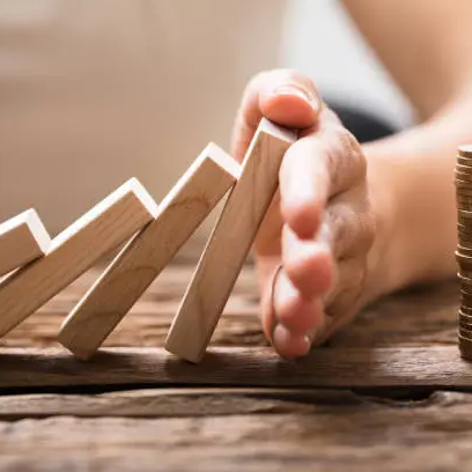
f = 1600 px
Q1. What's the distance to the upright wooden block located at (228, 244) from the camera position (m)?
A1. 0.483 metres.

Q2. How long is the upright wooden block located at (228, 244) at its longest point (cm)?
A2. 7.5 centimetres.

